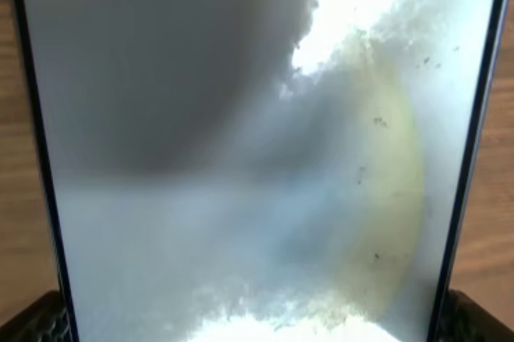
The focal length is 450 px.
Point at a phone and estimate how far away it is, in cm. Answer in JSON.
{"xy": [257, 41], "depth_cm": 7.9}
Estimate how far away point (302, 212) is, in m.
0.088
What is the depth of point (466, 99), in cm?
8.2
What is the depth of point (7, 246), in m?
0.180
